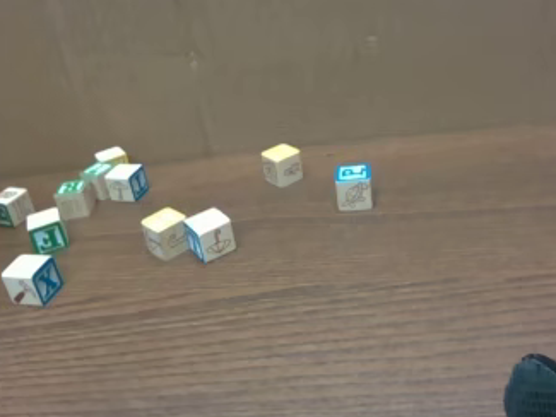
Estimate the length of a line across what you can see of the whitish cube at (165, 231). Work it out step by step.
Real size ~ 3.9 cm
Edges: (156, 212), (177, 254)
Apparent size = sqrt((177 - 156)**2 + (254 - 212)**2) = 47 px
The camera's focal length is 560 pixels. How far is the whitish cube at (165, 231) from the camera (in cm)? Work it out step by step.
Depth = focal length * real size / apparent size = 560 * 3.9 / 47 = 46.5 cm
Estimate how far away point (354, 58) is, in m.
0.58
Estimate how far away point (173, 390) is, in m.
0.34
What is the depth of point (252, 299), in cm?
40.5
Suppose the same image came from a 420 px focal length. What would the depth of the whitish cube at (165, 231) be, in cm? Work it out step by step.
Depth = focal length * real size / apparent size = 420 * 3.9 / 47 = 34.9 cm
